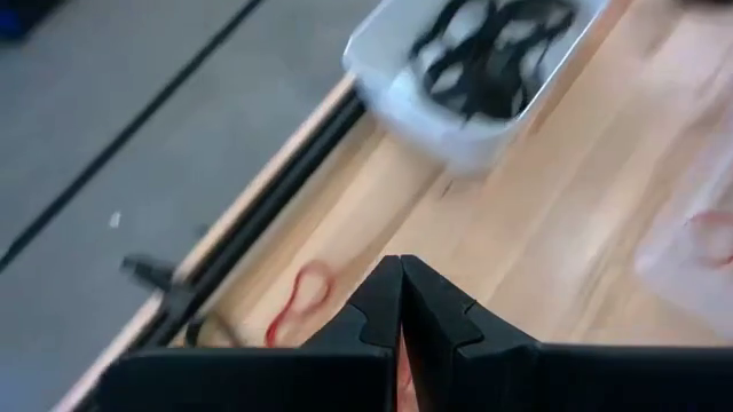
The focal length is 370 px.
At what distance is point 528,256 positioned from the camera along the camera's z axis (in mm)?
281

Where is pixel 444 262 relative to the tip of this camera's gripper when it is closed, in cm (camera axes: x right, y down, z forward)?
(5.0, 2.3, 18.3)

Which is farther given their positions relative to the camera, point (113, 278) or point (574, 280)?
point (113, 278)

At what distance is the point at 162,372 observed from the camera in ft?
0.114

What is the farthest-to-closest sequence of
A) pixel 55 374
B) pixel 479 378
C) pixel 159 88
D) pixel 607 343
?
pixel 159 88 → pixel 55 374 → pixel 607 343 → pixel 479 378

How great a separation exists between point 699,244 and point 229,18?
1932 millimetres

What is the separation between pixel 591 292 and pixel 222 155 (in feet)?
4.714

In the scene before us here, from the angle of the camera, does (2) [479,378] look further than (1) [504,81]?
No

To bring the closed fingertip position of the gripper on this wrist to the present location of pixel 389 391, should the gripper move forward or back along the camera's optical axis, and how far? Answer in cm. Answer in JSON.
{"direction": "back", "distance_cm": 7.1}

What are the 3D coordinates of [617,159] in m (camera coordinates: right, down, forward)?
(0.198, -0.040, 0.293)

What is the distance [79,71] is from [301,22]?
3.777 feet

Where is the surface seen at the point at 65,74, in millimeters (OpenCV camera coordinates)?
(-1498, -666, 1813)

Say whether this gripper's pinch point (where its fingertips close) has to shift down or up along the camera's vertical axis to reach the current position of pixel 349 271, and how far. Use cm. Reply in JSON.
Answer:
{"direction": "down", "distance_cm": 3.2}

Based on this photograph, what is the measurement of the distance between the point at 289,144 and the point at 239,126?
1261mm

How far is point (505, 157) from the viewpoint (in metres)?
0.311

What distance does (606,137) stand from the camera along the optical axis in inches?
11.85

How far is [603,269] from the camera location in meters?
0.268

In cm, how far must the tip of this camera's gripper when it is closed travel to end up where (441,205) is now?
20.6

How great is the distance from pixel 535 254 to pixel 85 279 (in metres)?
1.672

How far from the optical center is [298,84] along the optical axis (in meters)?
1.505

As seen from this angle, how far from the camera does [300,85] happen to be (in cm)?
150.0

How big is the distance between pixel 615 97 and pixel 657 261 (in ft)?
0.460

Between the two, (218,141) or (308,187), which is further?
(218,141)

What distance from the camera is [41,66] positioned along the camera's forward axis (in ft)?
6.131

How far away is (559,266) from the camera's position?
27.5cm

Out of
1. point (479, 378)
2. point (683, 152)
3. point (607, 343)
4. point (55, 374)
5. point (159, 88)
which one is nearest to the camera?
point (479, 378)

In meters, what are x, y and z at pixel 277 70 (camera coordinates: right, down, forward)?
(-0.383, -0.585, 1.551)
